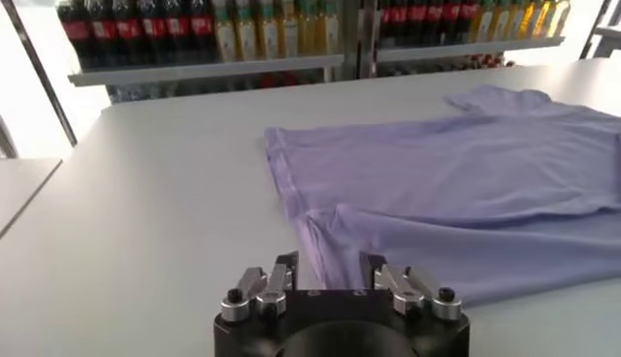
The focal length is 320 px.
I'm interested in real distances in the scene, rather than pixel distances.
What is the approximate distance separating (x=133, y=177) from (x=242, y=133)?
0.162m

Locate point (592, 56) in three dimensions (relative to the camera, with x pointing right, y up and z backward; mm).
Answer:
(1109, 499, -1250)

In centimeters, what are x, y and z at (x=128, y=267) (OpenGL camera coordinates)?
(-15.8, -7.2, -27.5)

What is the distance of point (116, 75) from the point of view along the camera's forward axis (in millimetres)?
992

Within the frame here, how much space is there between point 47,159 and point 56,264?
0.701 feet

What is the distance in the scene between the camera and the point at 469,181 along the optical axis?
36.0cm

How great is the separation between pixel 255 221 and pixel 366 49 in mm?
906

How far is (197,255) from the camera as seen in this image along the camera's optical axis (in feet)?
0.939

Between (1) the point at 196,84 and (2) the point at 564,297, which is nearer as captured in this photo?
(2) the point at 564,297

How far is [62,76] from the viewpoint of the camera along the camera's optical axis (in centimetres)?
144.2

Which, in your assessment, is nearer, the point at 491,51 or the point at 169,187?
the point at 169,187

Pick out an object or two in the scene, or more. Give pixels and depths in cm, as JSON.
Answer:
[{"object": "shirt", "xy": [446, 185], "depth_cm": 35.5}]

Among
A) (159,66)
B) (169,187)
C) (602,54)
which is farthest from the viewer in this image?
(602,54)

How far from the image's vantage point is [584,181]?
0.359m

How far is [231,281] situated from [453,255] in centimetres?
18.9

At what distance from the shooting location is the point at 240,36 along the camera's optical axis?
3.406ft

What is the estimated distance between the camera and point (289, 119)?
1.712ft

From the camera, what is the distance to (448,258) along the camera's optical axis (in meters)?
0.272
